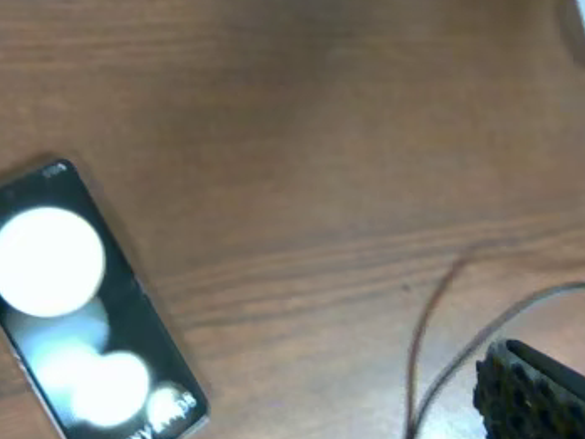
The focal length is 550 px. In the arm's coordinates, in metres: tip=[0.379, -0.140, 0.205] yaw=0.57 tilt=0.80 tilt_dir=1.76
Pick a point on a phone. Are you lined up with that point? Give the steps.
Phone: pixel (116, 389)
Where the gripper would land if it went straight down: (91, 337)
Gap right in the image ≈ 0.014 m
Gap up in the image ≈ -0.026 m
Image right, in the arm's axes = (cos(yaw), sin(yaw)) = (cos(0.57), sin(0.57)) = (0.842, 0.540)
Image up, in the arm's axes = (-sin(yaw), cos(yaw)) = (-0.540, 0.842)
Move = gap right × image right + gap up × image up = 0.014 × (0.842, 0.540) + (-0.026) × (-0.540, 0.842) = (0.026, -0.014) m
Goal = tip + move = (0.379, -0.140) + (0.026, -0.014) = (0.405, -0.154) m
Distance to move = √(0.026² + (-0.014)²) = 0.030 m
Lined up (within 0.02 m)? 0.030 ≥ 0.02, so no
